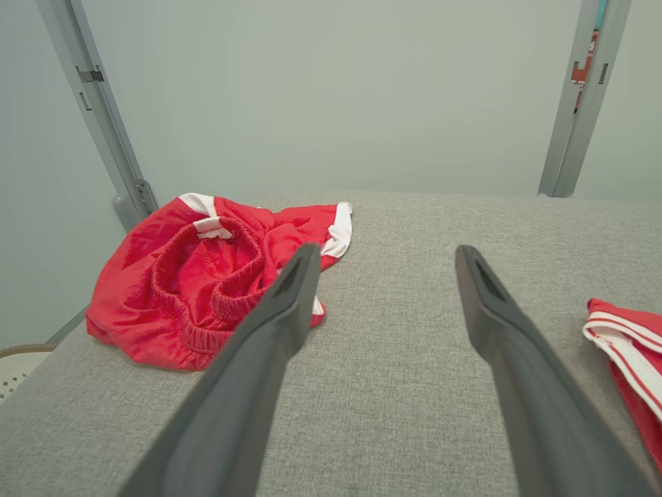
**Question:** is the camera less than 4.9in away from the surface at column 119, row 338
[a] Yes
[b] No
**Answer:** [b] No

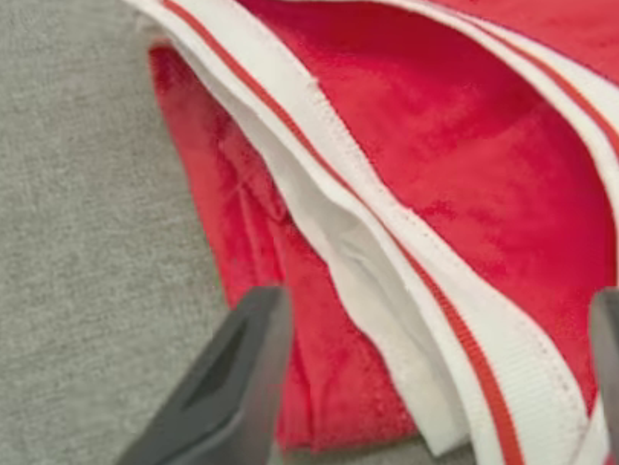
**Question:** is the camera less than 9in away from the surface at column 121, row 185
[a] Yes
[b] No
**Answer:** [a] Yes

